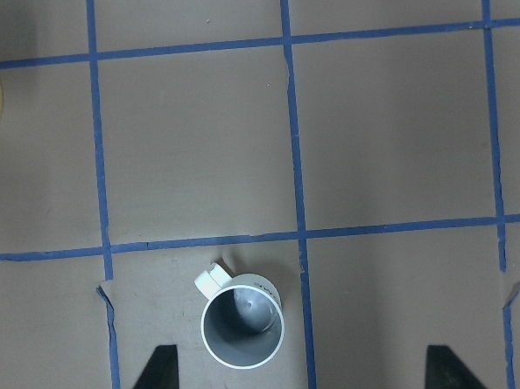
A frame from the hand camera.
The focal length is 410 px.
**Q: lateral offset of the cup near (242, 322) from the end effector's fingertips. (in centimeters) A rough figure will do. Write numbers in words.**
Five centimetres left.

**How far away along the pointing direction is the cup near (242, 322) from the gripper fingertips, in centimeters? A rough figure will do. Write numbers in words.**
Thirty-three centimetres.

